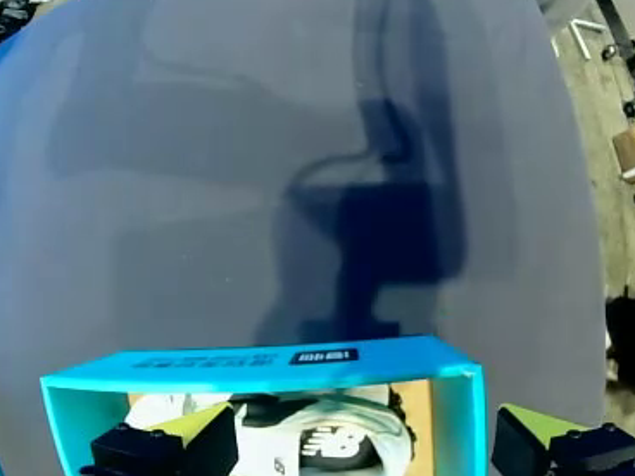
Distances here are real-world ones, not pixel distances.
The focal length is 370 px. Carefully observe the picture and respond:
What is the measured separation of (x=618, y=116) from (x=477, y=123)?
1.414 meters

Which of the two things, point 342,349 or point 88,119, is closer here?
point 342,349

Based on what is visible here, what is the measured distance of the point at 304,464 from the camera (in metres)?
0.296

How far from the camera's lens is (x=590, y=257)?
35.4 cm

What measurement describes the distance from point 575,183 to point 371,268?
280 millimetres

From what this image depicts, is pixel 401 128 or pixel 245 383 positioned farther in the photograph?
pixel 401 128

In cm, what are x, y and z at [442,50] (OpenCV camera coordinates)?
(14.9, -24.2, 40.1)

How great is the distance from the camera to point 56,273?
404 millimetres

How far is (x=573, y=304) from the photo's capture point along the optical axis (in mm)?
348

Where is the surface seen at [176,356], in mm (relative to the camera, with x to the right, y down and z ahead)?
(-147, 116, 340)

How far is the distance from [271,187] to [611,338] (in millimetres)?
1422

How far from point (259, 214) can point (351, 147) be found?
0.401 feet

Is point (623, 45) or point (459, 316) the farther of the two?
point (623, 45)

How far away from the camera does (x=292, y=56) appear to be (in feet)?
1.353

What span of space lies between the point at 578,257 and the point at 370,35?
378 mm

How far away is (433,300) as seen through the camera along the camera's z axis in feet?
1.190

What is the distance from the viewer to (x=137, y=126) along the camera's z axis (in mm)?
418

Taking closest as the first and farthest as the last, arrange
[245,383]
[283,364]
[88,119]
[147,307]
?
[245,383] < [283,364] < [147,307] < [88,119]

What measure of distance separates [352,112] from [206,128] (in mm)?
172

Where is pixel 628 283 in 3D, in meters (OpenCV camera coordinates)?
(1.232, 0.154, 1.057)

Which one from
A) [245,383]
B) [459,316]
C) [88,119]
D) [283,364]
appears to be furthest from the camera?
[88,119]

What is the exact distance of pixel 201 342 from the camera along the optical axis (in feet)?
1.233

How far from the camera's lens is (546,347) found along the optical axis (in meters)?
0.345
